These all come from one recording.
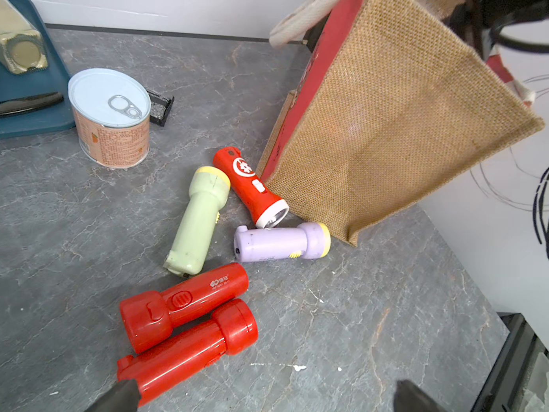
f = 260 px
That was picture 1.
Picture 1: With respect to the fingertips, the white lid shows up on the left side of the frame.
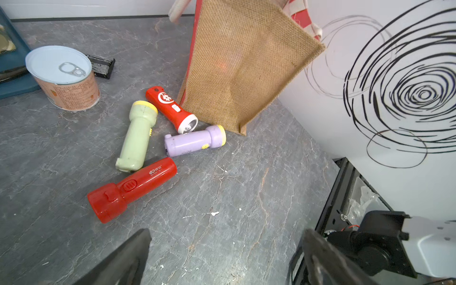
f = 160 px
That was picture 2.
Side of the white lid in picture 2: left.
